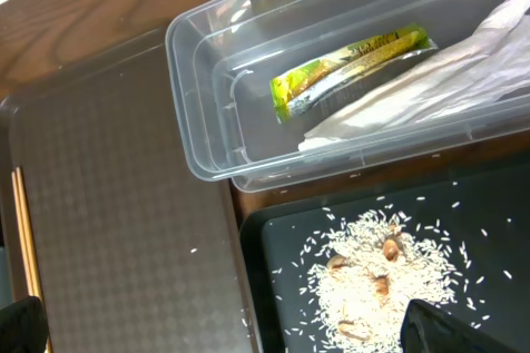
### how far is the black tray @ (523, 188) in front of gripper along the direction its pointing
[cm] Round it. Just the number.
19

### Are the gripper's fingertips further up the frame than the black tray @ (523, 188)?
no

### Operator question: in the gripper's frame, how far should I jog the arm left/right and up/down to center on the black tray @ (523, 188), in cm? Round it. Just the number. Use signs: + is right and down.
[+23, +4]

